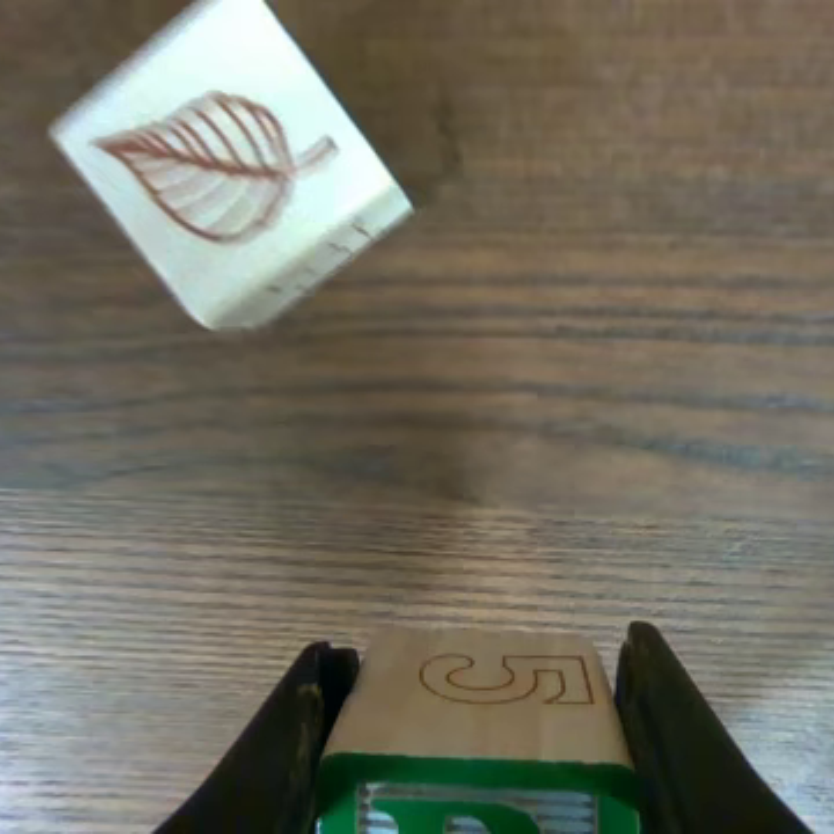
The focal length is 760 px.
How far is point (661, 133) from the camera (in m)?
0.12
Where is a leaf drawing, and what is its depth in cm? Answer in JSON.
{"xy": [214, 163], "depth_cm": 9.0}
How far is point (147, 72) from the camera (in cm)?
8.9
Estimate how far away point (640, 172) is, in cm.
11.9
